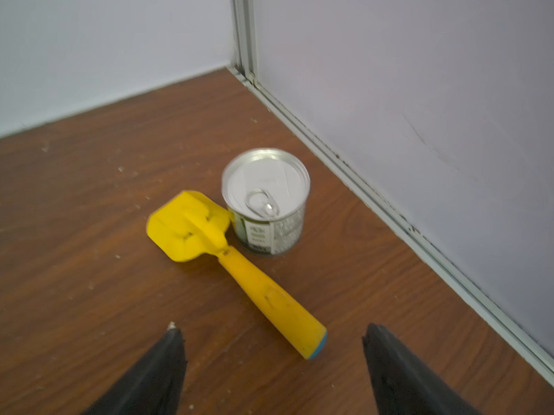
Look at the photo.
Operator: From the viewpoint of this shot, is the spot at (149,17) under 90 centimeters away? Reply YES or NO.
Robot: YES
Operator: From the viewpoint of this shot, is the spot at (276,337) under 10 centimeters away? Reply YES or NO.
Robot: NO
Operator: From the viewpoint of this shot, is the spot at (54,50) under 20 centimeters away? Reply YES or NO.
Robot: NO
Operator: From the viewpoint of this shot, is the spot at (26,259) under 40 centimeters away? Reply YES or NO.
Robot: YES
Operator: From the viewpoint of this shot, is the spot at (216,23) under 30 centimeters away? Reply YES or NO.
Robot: NO
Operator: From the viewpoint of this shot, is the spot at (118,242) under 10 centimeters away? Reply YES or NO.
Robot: NO
